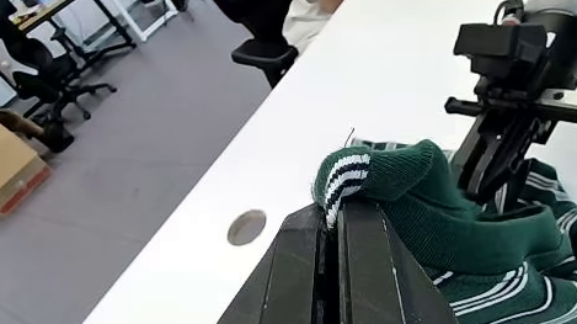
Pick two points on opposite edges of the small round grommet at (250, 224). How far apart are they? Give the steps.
True size ≈ 5.2 cm
Edges: (229, 243), (263, 213)
Apparent size = √((263 − 229)² + (243 − 213)²) = 45 px
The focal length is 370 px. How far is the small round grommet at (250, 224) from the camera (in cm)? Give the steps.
Depth = focal length × true size / apparent size = 370 × 5.2 / 45 = 42.8 cm
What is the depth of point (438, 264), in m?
0.119
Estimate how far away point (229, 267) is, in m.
0.398
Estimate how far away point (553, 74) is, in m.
0.246
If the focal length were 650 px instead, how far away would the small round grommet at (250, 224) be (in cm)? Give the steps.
Depth = focal length × true size / apparent size = 650 × 5.2 / 45 = 75.1 cm
